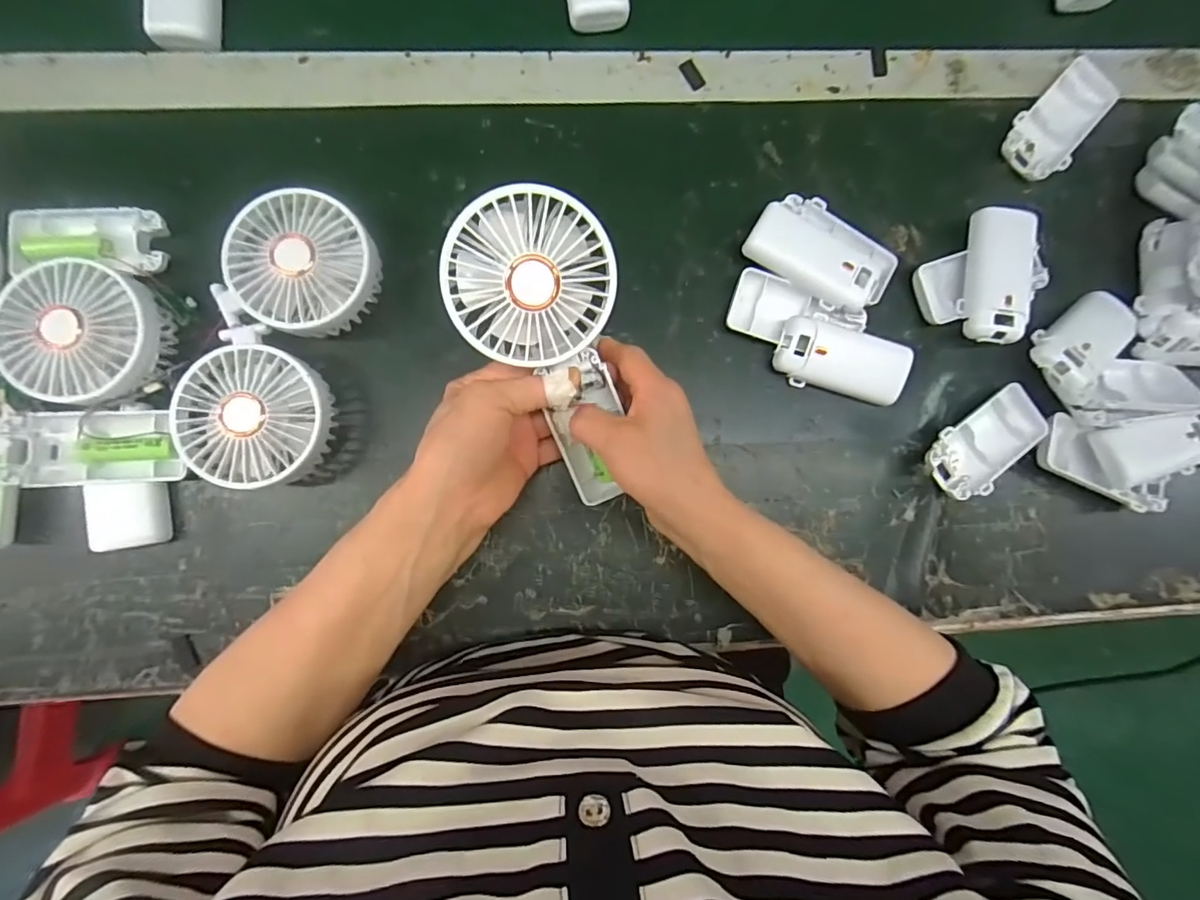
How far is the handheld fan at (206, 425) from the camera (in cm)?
33.3
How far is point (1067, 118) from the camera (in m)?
0.403
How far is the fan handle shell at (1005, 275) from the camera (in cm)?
37.8
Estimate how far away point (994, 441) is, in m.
0.365
